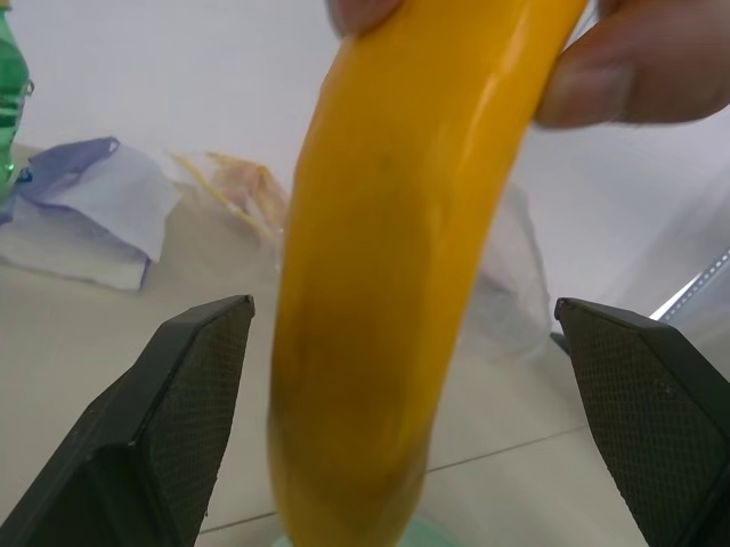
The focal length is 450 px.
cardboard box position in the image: not visible
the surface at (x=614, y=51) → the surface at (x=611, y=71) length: 3 mm
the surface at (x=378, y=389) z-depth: 72 mm
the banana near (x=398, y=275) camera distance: 66 mm
